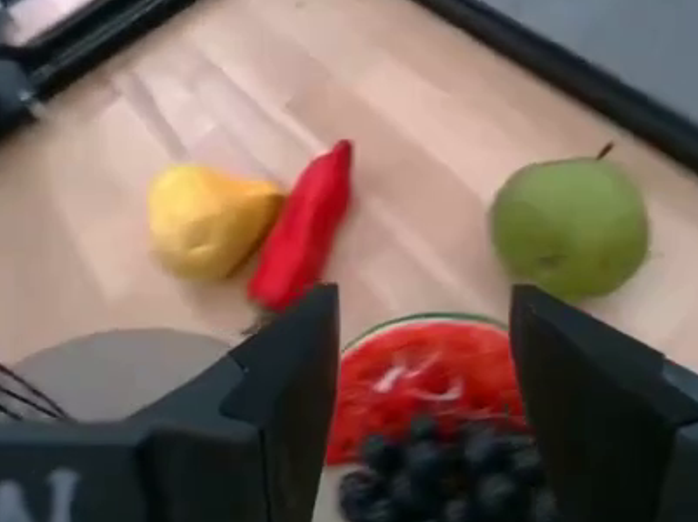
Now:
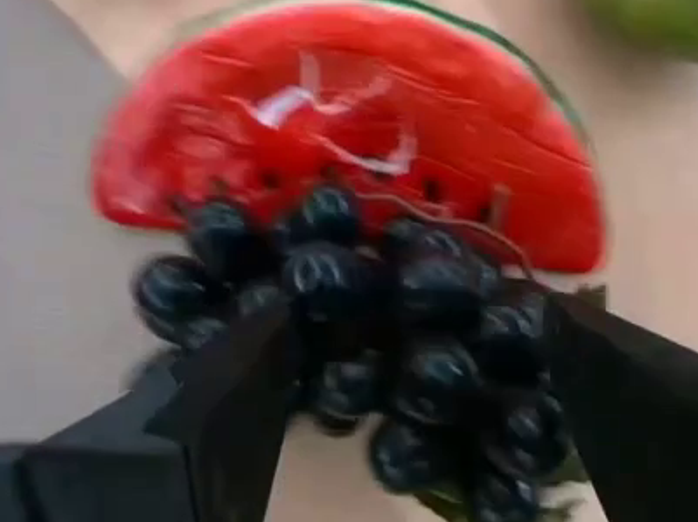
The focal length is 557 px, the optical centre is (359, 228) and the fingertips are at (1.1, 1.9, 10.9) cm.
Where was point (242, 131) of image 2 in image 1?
[372, 397]
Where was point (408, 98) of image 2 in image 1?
[449, 360]
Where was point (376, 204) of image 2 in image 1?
[449, 417]
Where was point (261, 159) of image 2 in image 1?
[385, 409]
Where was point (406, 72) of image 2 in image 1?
[444, 347]
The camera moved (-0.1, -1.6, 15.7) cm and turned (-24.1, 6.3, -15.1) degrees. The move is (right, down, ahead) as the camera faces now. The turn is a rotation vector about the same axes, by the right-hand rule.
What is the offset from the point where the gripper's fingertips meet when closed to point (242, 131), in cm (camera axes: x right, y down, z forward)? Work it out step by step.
Match in image 1: (372, 397)
Lens distortion: small
Corrected for the turn = (372, 397) rotated by (24.1, -6.3, 15.1) degrees = (298, 150)
Disparity in x = 298 - 242 = 56 px
Pixels from centre = 298 - 359 = -61 px
Depth = (focal length · move right - pixels from centre · move ahead) / disparity = (557 · (-0.1) - (-61) · 15.7) / 56 = (-55.7 - (-957.7)) / 56 = 902 / 56 = 16.1 cm
Right of the camera = (x - centre x) · depth / focal length = (242 - 359) · 16.1 / 557 = -3.4 cm
Down from the camera = (y - centre y) · depth / focal length = (131 - 228) · 16.1 / 557 = -2.8 cm
Offset = (right, down, depth) - fingertips = (-3.4, -2.8, 16.1) - (1.1, 1.9, 10.9) = (-4.5, -4.7, 5.2) cm
Between the fingers? no
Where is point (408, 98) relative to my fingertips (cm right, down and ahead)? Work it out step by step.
Match in image 1: (449, 360)
Lens distortion: small, but the point shifts too little to triangulate reliably
Depth ≈ 15.1 cm
Right of the camera = (x - centre x) · depth / focal length = (408 - 359) · 15.1 / 557 = 1.3 cm
Down from the camera = (y - centre y) · depth / focal length = (98 - 228) · 15.1 / 557 = -3.5 cm
Offset = (right, down, depth) - fingertips = (1.3, -3.5, 15.1) - (1.1, 1.9, 10.9) = (0.2, -5.4, 4.2) cm
Between the fingers? no
